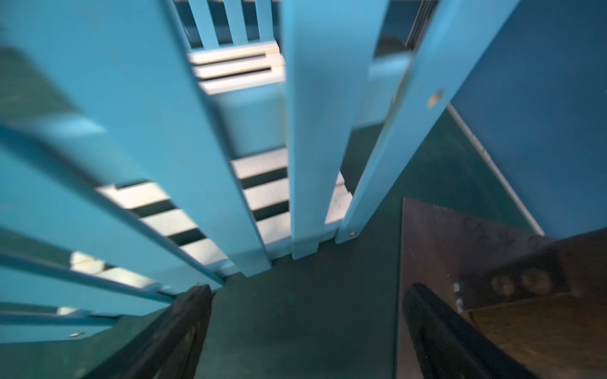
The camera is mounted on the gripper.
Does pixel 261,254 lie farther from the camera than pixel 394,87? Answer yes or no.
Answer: Yes.
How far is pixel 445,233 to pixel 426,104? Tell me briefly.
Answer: The distance from pixel 445,233 to pixel 426,104 is 16.3cm.
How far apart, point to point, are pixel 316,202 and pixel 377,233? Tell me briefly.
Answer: Pixel 316,202 and pixel 377,233 sit about 11.1cm from each other.
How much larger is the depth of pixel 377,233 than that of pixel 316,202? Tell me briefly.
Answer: From the camera, pixel 377,233 is more distant than pixel 316,202 by 8.6cm.
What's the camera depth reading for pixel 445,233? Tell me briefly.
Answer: Relative to the camera, pixel 445,233 sits at a depth of 19.3cm.
